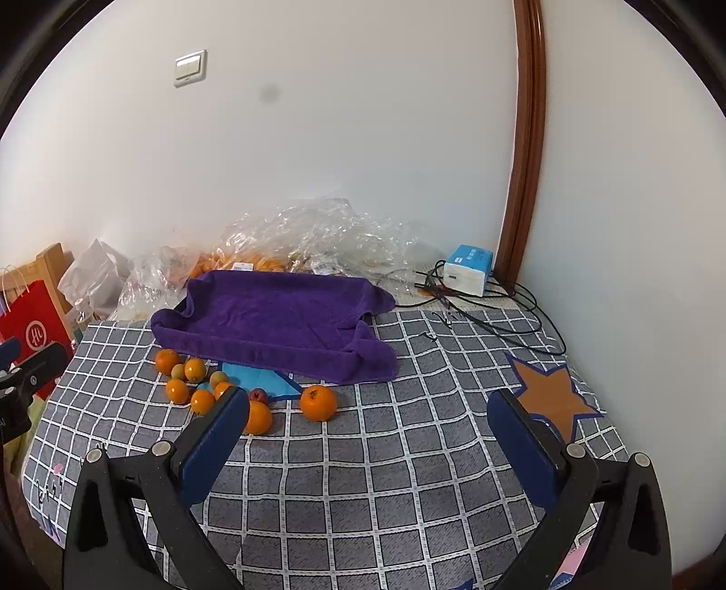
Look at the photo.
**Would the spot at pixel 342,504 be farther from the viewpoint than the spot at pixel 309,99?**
no

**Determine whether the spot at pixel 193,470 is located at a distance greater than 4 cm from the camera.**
yes

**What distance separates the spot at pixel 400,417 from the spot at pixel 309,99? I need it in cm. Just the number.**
62.2

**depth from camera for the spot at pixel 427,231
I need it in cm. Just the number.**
65.3

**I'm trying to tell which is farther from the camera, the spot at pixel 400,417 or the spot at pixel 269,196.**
spot at pixel 269,196

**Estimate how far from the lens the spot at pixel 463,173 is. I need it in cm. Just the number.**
58.2

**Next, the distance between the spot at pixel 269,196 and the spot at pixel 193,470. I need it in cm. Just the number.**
62.5

